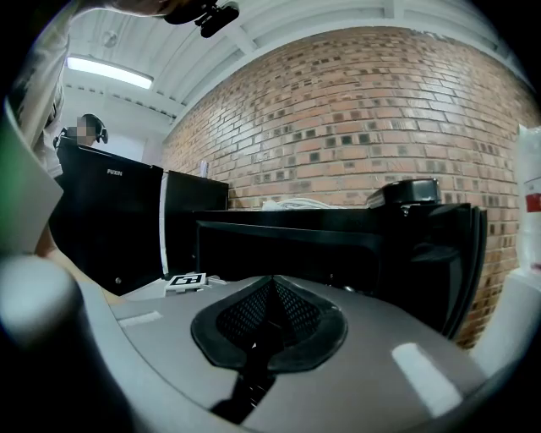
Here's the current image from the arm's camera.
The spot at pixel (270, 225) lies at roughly 14 cm from the camera.
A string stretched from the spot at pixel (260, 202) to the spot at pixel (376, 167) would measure 53 cm.
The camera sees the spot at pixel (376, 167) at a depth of 38 cm.
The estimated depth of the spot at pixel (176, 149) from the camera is 143 cm.
